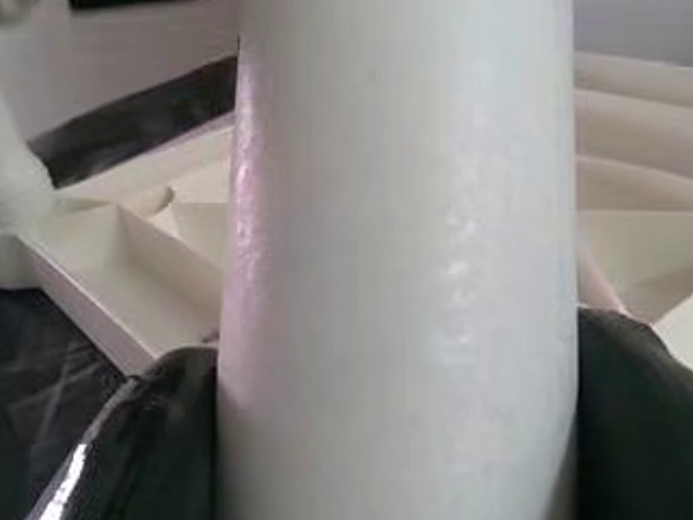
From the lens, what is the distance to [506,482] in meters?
0.069

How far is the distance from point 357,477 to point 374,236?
0.063 feet

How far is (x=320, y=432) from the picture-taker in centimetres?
7.0

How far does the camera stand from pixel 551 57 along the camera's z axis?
3.13 inches

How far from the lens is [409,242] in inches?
2.78

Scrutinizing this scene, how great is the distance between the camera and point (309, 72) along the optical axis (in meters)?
0.075

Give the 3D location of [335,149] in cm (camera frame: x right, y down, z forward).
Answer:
(-0.1, -0.9, 7.3)

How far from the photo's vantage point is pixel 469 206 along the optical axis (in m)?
0.072

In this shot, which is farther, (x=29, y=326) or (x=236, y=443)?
(x=29, y=326)

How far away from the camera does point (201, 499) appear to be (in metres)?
0.070

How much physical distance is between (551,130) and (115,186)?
17.62 inches

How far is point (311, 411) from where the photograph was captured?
71 millimetres

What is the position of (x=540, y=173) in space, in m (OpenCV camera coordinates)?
(0.017, -0.007, 0.076)

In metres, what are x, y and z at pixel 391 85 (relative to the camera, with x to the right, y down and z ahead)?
(0.004, -0.014, 0.073)

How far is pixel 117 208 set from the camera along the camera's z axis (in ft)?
1.588

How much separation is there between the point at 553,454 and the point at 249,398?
2.6 centimetres

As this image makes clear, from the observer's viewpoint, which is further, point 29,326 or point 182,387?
point 29,326

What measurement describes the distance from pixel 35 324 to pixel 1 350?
2.4 cm

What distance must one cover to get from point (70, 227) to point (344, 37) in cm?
42.4

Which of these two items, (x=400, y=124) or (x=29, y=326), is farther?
(x=29, y=326)
